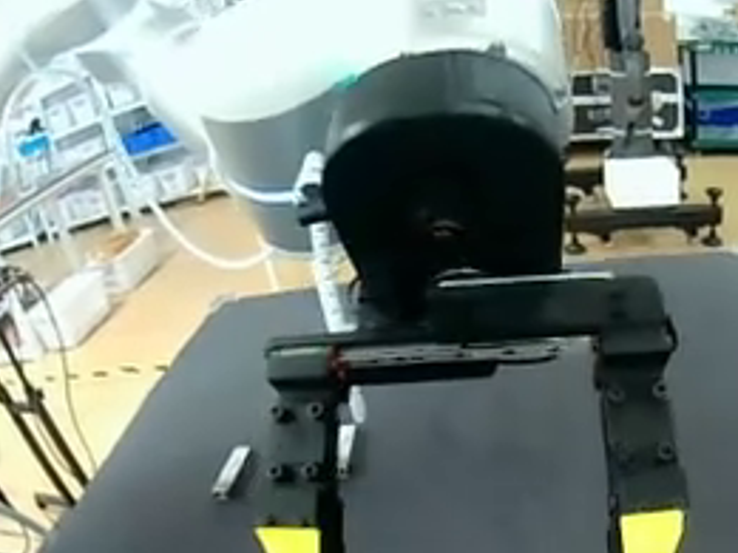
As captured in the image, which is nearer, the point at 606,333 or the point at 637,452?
the point at 637,452

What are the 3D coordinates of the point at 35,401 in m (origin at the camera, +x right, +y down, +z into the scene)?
(-0.928, 0.284, 1.430)

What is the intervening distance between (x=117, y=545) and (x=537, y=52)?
446 millimetres

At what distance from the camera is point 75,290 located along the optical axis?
298.9cm

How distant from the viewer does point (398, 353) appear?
19.9 centimetres

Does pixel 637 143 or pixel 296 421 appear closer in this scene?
pixel 296 421

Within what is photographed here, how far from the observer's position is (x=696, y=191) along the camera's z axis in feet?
9.027

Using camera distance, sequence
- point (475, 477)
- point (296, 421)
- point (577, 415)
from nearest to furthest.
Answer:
1. point (296, 421)
2. point (475, 477)
3. point (577, 415)

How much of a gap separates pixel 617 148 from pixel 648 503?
241.5 centimetres

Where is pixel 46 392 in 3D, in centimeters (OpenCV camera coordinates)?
(-153.7, 45.4, 248.4)

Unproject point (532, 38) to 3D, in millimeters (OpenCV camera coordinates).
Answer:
(61, -100, 227)

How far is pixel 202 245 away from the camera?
3681 millimetres

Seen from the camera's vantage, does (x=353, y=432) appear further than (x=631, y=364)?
Yes

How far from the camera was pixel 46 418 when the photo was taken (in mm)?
1447

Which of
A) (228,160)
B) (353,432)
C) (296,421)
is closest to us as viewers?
(296,421)

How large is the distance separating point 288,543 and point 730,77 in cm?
418.7

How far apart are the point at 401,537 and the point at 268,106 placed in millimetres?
274

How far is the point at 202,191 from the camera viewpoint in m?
4.649

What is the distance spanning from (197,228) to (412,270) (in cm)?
407.0

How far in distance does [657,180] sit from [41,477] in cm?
263.2

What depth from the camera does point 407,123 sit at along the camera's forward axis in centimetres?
14.5

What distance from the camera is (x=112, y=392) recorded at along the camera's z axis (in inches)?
91.61

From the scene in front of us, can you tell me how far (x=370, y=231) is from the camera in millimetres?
176
